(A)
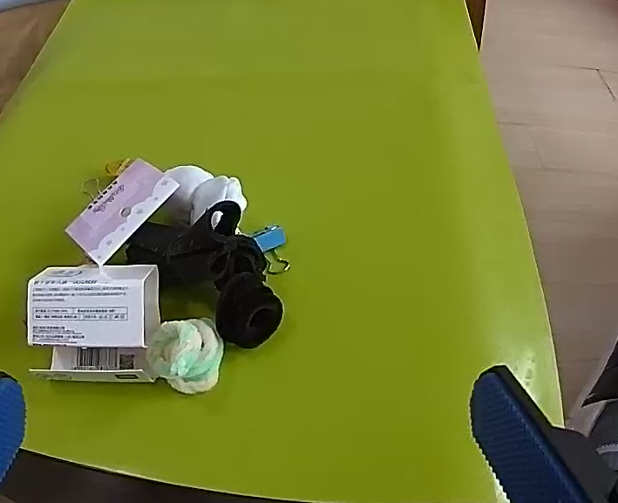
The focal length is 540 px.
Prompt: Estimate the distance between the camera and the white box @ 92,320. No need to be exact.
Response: 25 cm

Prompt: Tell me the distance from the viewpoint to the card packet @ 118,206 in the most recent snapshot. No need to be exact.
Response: 29 cm

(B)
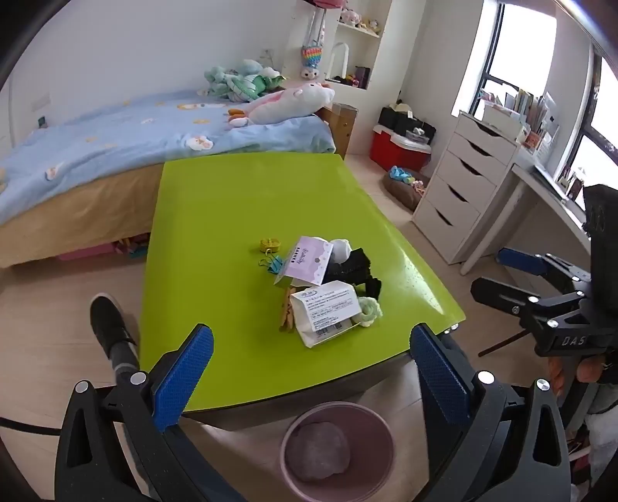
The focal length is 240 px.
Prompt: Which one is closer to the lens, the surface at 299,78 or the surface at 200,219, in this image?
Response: the surface at 200,219

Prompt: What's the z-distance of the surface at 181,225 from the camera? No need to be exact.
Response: 36 cm

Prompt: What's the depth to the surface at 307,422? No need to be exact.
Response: 44 cm

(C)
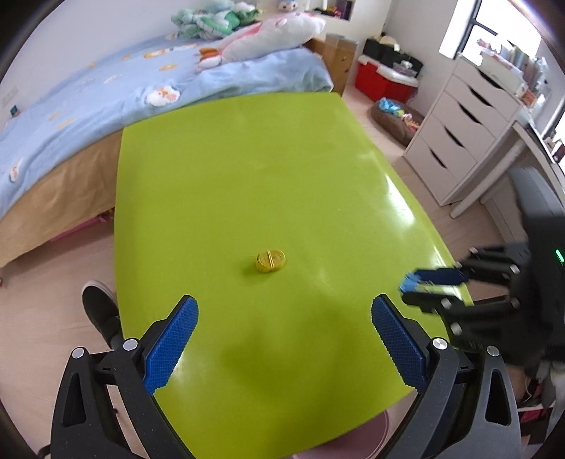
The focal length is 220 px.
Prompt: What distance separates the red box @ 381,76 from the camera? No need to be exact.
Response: 109 cm

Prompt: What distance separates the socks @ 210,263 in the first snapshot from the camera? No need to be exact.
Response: 27 cm

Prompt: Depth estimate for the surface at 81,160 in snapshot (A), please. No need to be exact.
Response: 39 cm

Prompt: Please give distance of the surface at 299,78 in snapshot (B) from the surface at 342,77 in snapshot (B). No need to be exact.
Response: 36 cm

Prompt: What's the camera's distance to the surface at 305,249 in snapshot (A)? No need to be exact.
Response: 33 cm

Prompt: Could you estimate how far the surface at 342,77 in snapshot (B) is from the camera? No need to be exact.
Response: 136 cm

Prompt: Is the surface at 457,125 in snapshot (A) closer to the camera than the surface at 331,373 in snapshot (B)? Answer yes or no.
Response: no

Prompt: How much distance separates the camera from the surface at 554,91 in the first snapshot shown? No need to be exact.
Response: 110 cm

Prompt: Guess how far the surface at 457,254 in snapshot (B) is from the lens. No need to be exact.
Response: 101 cm

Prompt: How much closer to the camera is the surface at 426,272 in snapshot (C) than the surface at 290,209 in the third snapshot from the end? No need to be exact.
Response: 18 cm

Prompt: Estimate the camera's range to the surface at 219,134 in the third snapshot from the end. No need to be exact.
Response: 40 cm

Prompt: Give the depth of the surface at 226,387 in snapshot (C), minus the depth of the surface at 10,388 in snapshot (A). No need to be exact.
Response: 7 cm

